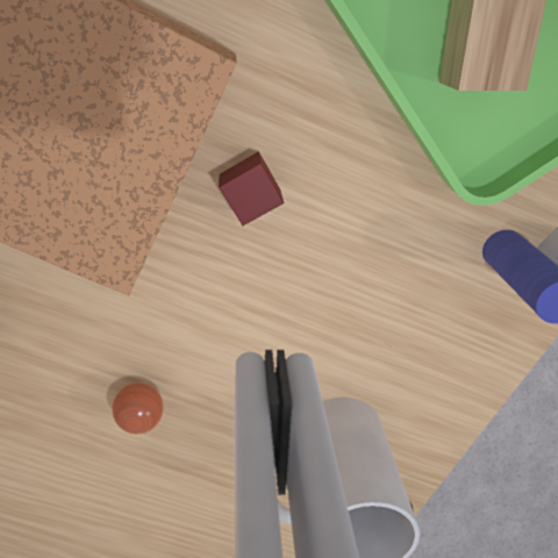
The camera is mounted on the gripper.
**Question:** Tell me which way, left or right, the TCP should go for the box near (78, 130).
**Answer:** Left.

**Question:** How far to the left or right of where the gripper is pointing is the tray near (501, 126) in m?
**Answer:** Right 0.162 m.

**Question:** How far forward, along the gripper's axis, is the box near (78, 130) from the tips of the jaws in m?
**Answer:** 0.214 m.

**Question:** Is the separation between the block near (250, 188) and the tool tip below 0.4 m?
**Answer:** Yes.

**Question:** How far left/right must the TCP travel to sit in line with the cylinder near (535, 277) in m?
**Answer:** Right 0.172 m.

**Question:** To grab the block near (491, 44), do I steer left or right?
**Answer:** Right.

